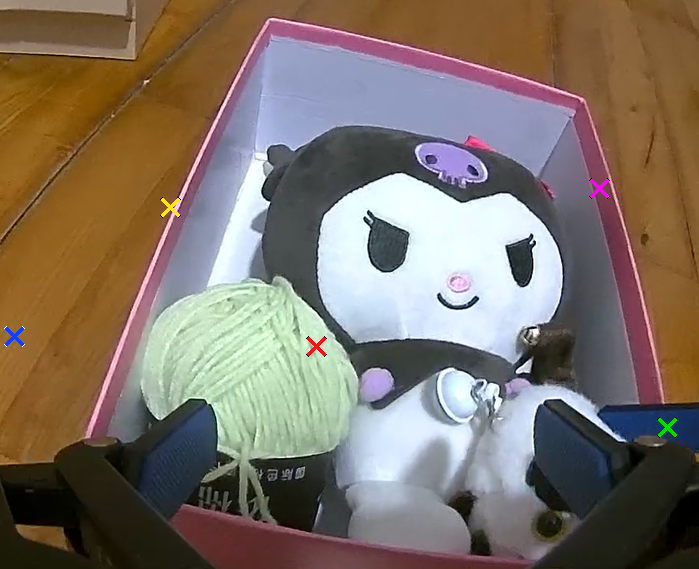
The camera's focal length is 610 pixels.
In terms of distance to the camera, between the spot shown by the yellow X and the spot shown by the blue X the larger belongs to the spot shown by the yellow X.
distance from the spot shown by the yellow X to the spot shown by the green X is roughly 12.1 inches
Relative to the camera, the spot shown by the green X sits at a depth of 7.8 inches.
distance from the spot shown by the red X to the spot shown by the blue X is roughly 7.5 inches
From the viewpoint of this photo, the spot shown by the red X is 8.4 inches away.
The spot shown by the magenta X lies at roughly 12.2 inches from the camera.
